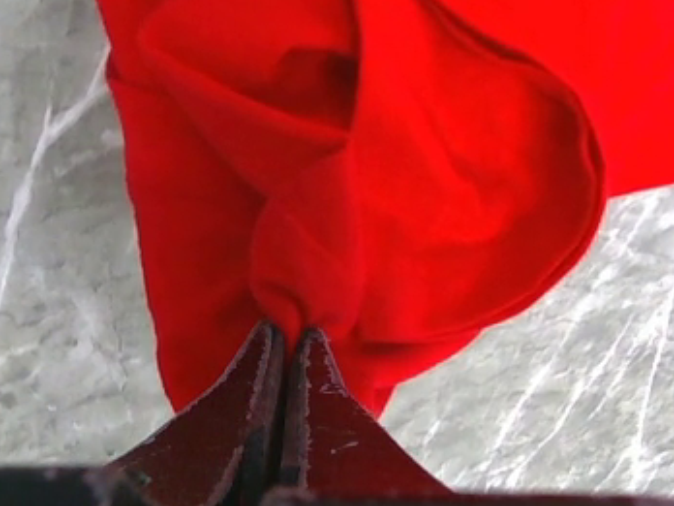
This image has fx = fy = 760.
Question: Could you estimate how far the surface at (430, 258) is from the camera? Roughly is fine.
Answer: 8 inches

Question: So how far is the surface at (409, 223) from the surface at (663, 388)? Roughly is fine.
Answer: 8 inches

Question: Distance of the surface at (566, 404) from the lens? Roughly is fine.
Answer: 12 inches

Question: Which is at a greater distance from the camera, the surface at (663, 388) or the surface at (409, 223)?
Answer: The surface at (663, 388)

